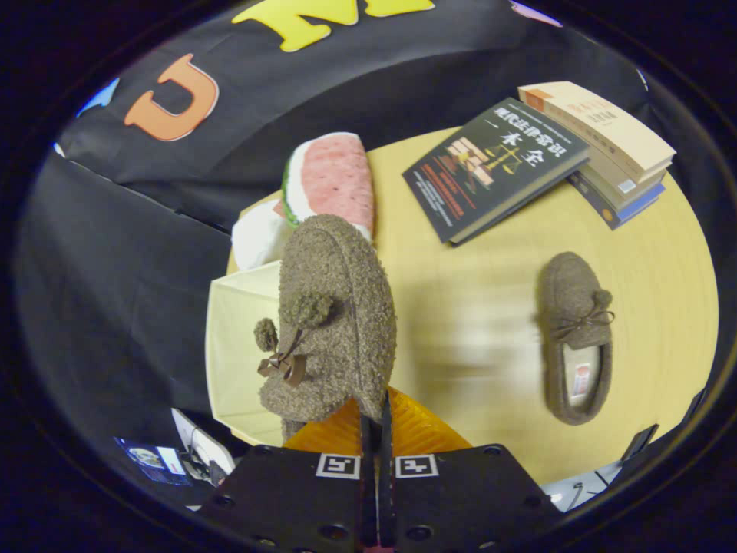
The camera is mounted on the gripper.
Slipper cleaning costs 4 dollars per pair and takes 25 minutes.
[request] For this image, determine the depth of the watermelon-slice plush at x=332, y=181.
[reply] 357 mm
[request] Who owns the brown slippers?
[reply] The photo doesn't show who owns them, so I can't tell.
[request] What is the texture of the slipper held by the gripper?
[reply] Fuzzy, nubby and curly
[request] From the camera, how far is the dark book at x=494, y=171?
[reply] 273 mm
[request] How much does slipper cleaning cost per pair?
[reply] 4 dollars
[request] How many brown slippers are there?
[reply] There are two brown slippers.
